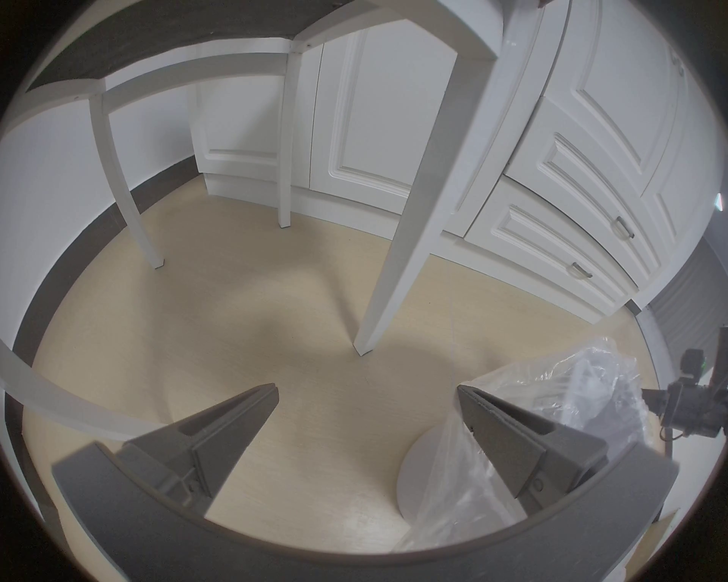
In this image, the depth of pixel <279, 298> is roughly 34cm.
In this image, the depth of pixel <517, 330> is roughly 41cm.
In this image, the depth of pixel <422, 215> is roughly 12cm.
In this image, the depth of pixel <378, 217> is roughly 47cm.
